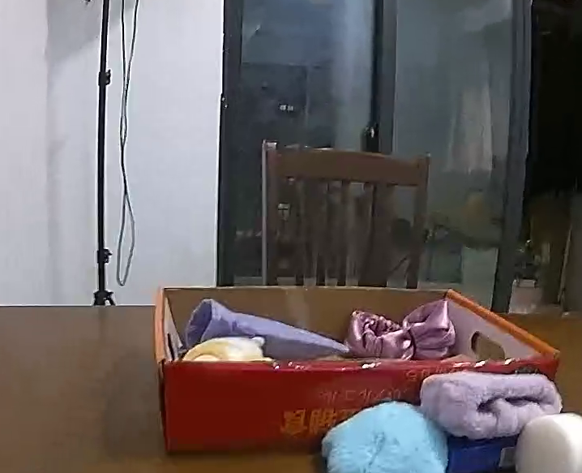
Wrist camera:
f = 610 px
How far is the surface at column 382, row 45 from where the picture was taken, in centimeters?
221.7 centimeters
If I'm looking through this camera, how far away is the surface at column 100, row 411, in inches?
18.8 inches
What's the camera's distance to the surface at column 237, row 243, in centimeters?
228.5 centimeters
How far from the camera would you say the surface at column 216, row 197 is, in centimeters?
212.8 centimeters
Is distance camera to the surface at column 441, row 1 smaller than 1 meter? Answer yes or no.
no
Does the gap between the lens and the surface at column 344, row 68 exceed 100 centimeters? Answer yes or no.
yes
